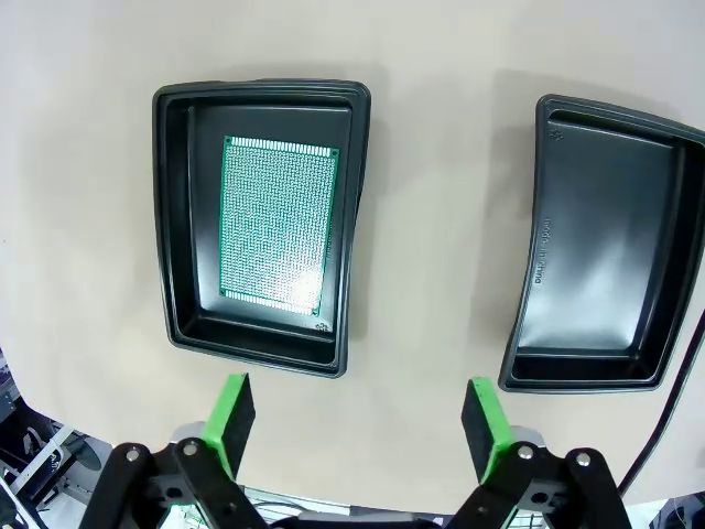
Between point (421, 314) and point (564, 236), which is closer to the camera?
point (564, 236)

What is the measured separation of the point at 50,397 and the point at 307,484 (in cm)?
37.3

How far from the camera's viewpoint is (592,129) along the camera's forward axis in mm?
204

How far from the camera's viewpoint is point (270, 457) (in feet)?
1.159

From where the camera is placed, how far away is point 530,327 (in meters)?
0.258

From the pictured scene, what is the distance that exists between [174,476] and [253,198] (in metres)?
0.197

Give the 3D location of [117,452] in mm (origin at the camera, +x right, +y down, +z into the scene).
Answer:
(-71, 54, 96)

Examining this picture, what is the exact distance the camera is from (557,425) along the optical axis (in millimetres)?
289

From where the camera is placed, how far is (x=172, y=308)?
27.1cm

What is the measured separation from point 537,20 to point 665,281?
0.201 meters

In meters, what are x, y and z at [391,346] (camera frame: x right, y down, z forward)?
(0.029, 0.054, 0.285)

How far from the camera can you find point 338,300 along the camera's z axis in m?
0.250

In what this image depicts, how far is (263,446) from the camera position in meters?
0.349

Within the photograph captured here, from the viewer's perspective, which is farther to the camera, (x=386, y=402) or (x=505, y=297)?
(x=386, y=402)

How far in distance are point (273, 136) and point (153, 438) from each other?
1.165 ft

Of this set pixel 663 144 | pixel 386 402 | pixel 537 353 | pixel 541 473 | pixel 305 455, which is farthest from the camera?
pixel 305 455

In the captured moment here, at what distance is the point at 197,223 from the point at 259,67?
0.119 m

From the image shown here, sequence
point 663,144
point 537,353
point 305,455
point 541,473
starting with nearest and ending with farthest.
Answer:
point 541,473 → point 663,144 → point 537,353 → point 305,455

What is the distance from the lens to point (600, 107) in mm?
175

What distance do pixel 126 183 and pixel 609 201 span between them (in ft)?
1.163

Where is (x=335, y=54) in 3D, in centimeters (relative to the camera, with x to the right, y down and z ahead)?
(-1.0, -13.5, 21.7)

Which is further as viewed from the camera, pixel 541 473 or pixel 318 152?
pixel 318 152

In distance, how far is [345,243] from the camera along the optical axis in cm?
22.9
